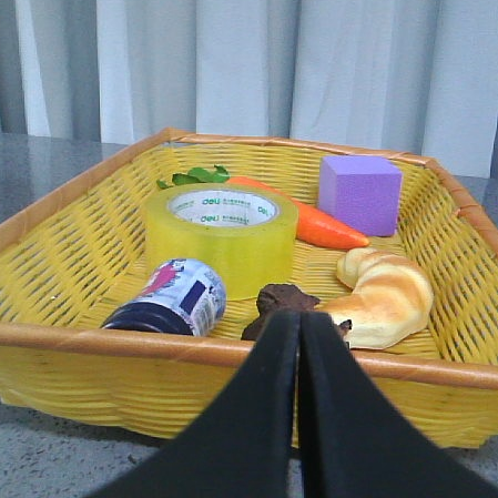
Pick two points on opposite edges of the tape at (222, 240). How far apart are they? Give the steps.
Actual size ≈ 10.2 cm
Edge pixels: (146, 242), (294, 242)
Apparent size = 294 − 146 = 148 px
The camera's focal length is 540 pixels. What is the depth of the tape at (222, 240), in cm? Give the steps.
Distance = focal length × actual size / apparent size = 540 × 10.2 / 148 = 37.2 cm
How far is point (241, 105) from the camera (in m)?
0.709
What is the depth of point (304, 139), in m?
0.733
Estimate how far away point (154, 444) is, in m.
0.255
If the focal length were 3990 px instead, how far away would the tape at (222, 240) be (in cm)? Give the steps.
Distance = focal length × actual size / apparent size = 3990 × 10.2 / 148 = 275.0 cm
